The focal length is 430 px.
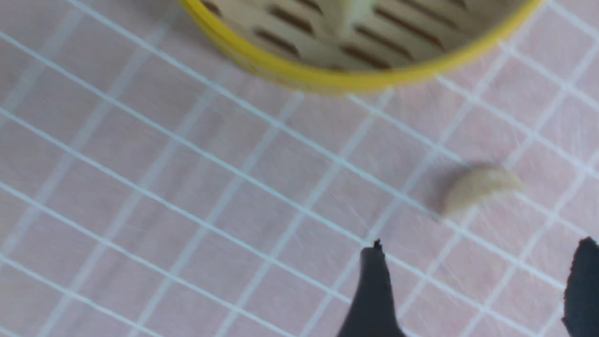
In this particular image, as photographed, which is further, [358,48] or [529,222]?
[529,222]

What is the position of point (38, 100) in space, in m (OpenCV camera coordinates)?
(-0.157, -0.041, 0.266)

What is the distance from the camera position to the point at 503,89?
0.28 m

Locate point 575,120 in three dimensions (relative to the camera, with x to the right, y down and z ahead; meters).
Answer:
(0.180, -0.031, 0.284)

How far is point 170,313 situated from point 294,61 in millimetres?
175

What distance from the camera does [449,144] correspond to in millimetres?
280

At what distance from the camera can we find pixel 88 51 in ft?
0.87

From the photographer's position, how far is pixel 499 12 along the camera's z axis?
0.23m

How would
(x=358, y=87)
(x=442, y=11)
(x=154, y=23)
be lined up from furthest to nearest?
(x=154, y=23), (x=442, y=11), (x=358, y=87)

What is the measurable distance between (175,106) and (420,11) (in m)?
0.15

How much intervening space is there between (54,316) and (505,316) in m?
0.29

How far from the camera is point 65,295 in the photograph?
0.27m

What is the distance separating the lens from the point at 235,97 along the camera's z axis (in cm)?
27.0

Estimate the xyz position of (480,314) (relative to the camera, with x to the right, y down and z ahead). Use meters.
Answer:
(0.123, 0.099, 0.293)

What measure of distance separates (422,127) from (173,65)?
16.0 cm

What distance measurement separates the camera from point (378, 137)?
0.909ft

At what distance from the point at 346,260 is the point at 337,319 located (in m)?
0.04

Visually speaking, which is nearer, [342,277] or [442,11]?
[442,11]

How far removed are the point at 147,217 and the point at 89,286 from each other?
0.06 meters

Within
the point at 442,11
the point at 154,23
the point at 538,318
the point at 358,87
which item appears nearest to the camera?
the point at 358,87

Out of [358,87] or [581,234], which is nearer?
[358,87]

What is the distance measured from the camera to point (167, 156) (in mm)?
271

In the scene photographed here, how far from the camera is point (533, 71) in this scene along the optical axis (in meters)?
0.28
